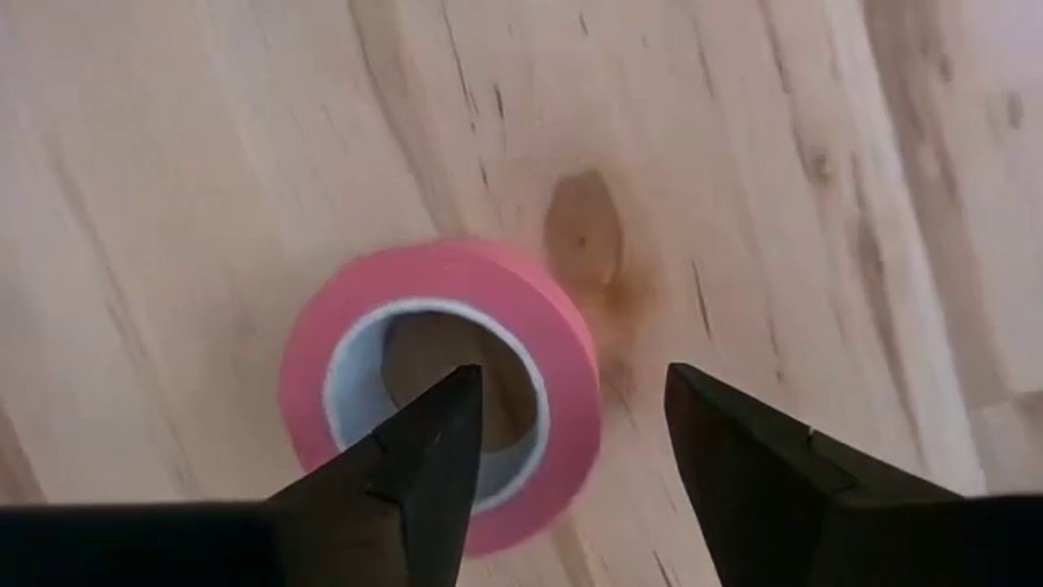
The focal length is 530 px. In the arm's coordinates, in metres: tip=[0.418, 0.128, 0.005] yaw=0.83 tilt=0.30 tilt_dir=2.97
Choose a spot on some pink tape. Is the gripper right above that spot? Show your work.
Pink tape: at (566, 383)
Going straight down, the gripper lands at: (578, 385)
Gap right in the picture ≈ -0.002 m
Gap up in the picture ≈ 0.002 m
Picture right, in the arm's axes = (cos(yaw), sin(yaw)) = (cos(0.83), sin(0.83)) = (0.675, 0.738)
Picture up, in the arm's axes = (-sin(yaw), cos(yaw)) = (-0.738, 0.675)
Move = gap right * picture right + gap up * picture up = -0.002 * (0.675, 0.738) + 0.002 * (-0.738, 0.675) = (-0.003, 0.000) m
Goal = tip + move = (0.418, 0.128) + (-0.003, 0.000) = (0.415, 0.128) m
Distance to move = sqrt((-0.003)^2 + 0.000^2) = 0.003 m
Lined up (within 0.02 m)? 0.003 < 0.02, so yes
